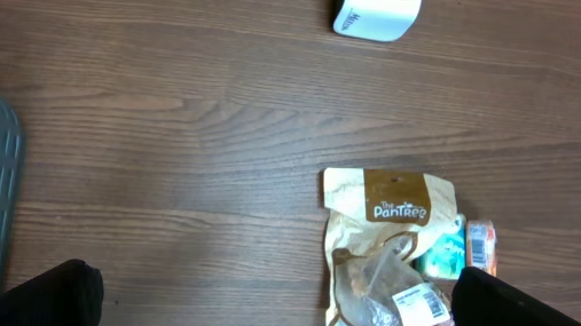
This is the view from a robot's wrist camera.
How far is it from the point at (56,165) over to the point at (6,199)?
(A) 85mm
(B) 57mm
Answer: (B) 57mm
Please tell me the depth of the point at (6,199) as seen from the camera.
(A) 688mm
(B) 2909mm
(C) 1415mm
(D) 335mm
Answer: (D) 335mm
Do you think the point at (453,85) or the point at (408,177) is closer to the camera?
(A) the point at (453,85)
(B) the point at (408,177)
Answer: (B) the point at (408,177)
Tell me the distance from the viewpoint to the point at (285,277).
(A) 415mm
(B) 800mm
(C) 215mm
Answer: (A) 415mm
